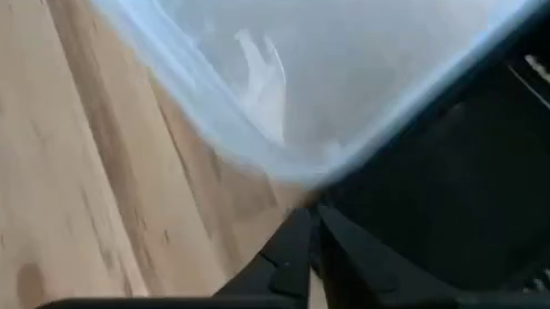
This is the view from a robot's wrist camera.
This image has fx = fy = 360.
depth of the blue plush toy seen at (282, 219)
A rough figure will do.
I can't spot any blue plush toy.
Find the distance between the point at (276, 155) and the camera. A rough figure will do.
8 inches
Give the depth of the point at (141, 126) relative to the camera. A rough figure will do.
8 inches
Give the pixel coordinates of a frosted white basket.
(365, 37)
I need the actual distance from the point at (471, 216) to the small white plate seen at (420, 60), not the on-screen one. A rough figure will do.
I can't answer that: there isn't a small white plate in the photo.
